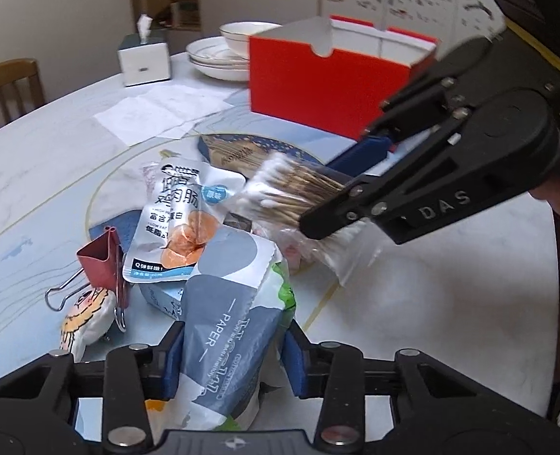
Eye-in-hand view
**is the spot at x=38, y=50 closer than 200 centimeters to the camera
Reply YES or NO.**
YES

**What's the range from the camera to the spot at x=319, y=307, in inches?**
10 inches

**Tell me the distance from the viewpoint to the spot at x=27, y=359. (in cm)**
20 centimeters

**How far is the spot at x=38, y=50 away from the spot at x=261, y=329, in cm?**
132 centimeters

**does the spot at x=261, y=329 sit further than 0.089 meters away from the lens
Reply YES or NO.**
YES

